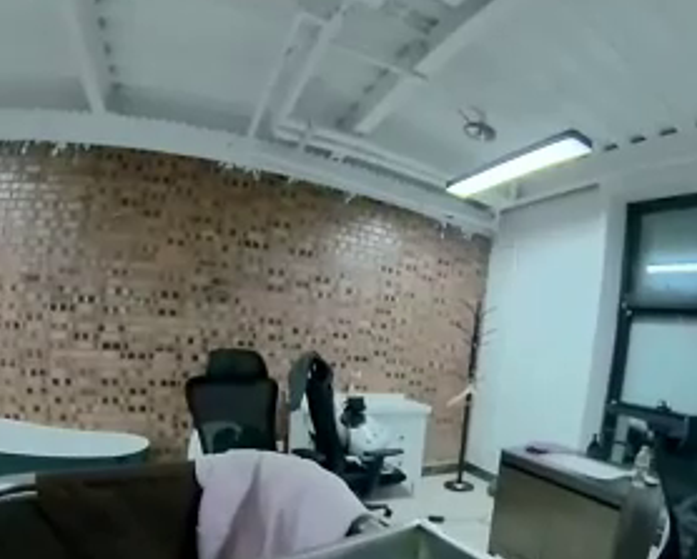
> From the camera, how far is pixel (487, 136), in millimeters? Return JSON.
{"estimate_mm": 2413}
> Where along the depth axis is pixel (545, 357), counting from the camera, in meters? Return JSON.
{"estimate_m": 2.854}
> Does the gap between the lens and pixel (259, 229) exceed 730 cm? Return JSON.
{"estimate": false}
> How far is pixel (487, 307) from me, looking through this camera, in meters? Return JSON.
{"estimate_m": 3.708}
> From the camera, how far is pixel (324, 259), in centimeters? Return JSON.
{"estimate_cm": 334.8}
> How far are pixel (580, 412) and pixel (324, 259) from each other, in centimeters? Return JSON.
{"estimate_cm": 243.2}
